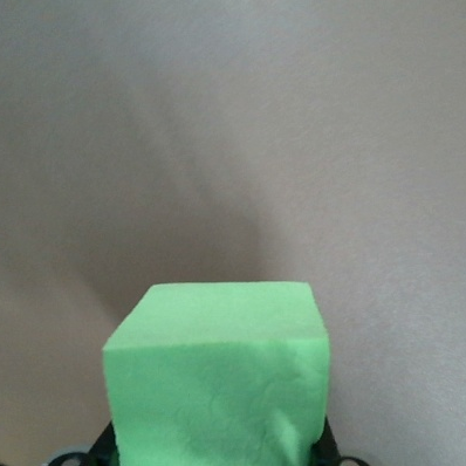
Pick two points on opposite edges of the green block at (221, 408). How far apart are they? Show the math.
Real size: about 5.7 cm
Edges: (113, 414), (326, 404)
Size in the image = sqrt((326 - 113)^2 + (414 - 404)^2) = 213 px
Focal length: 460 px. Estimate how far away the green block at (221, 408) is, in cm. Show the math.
Distance = focal length * real size / size in the image = 460 * 5.7 / 213 = 12.3 cm
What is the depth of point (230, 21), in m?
0.193
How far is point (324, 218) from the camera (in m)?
0.210
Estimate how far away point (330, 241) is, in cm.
21.2
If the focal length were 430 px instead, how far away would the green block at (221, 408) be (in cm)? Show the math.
Distance = focal length * real size / size in the image = 430 * 5.7 / 213 = 11.5 cm
